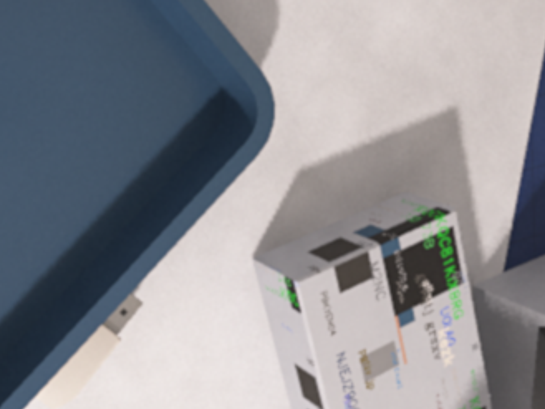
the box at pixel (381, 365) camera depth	32.2 centimetres
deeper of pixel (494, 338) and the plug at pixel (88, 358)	pixel (494, 338)
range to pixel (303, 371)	32.0 centimetres
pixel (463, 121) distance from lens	35.4 centimetres
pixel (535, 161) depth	37.4 centimetres
